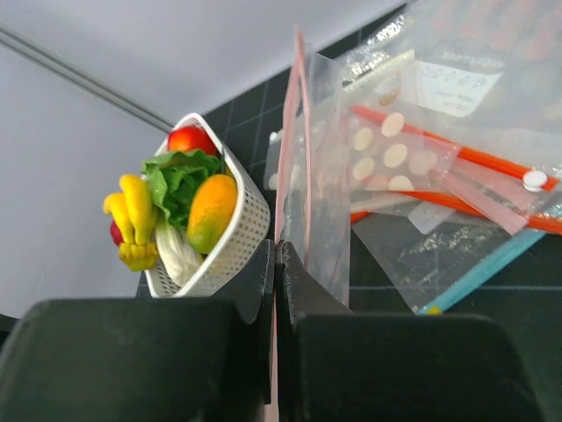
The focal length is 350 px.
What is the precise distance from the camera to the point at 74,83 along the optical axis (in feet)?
2.50

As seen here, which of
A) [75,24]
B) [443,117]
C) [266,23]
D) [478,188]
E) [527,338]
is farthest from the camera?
[75,24]

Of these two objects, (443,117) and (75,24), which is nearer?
(443,117)

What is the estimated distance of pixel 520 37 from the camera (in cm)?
34.5

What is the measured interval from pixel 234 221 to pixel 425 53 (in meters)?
0.31

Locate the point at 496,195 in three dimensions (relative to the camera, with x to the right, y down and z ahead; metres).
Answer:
(0.192, -0.013, 0.306)

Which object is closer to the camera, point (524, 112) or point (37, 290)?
point (524, 112)

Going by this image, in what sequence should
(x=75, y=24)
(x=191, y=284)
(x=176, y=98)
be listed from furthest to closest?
1. (x=176, y=98)
2. (x=75, y=24)
3. (x=191, y=284)

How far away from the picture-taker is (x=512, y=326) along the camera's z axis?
0.28m

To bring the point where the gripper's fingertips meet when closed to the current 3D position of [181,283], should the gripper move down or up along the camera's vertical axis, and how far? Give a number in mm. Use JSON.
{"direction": "down", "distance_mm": 87}

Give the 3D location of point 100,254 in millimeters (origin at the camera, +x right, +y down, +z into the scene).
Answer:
(-404, 97, 758)

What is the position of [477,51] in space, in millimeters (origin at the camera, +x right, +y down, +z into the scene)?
(212, -173, 370)

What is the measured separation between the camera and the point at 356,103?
0.46 metres

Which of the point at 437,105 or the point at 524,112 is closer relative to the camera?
the point at 524,112

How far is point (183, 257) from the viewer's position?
1.641ft

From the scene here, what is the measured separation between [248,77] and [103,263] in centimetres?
51.2

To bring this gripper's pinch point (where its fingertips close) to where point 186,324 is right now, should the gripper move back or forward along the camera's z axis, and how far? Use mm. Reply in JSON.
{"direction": "back", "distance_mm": 117}

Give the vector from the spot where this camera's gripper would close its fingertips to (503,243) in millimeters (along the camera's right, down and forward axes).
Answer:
(200, 12, 154)

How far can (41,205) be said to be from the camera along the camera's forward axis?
69.0 centimetres

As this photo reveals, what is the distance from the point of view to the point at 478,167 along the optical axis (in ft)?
1.07

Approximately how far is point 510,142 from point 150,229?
19.22 inches

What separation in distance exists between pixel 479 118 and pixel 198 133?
0.41 m

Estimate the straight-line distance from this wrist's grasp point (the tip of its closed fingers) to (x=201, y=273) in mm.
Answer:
336

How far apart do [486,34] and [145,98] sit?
733 millimetres

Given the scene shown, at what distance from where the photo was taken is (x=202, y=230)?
44.9 cm

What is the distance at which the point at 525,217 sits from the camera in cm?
28.5

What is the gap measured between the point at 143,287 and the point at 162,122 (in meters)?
0.43
